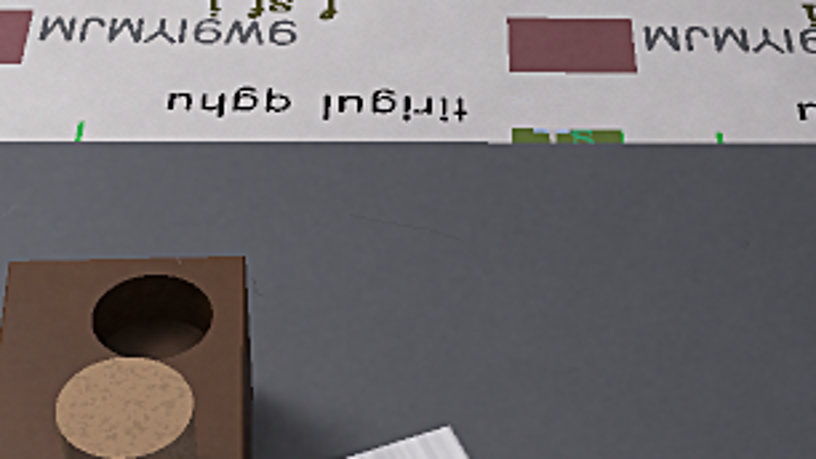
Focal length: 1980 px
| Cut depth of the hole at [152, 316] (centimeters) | 1.2 |
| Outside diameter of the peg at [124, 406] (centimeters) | 2.4 |
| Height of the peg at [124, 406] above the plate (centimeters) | 2.1 |
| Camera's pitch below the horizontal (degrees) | 42 |
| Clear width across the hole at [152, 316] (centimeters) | 2.4 |
